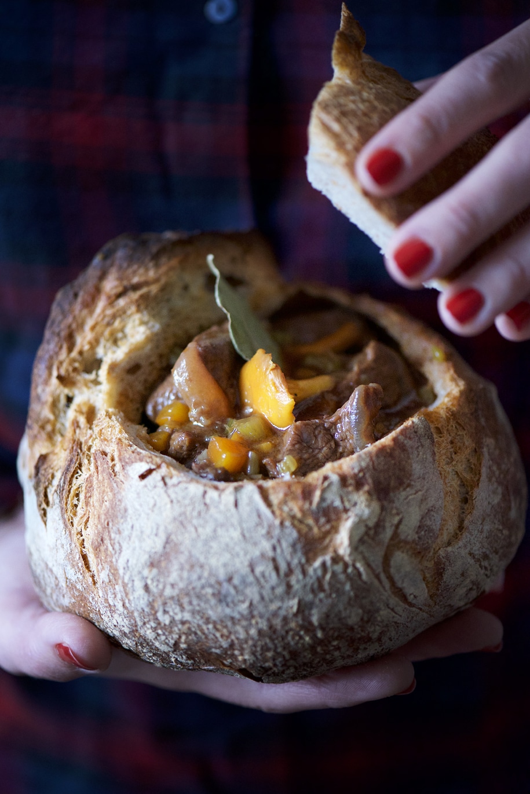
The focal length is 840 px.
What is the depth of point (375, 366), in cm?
25.3
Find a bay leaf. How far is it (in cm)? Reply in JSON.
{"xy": [242, 320], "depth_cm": 25.3}
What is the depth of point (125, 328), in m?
0.26
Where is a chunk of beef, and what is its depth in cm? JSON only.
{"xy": [331, 432], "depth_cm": 22.8}
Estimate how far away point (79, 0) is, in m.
0.29
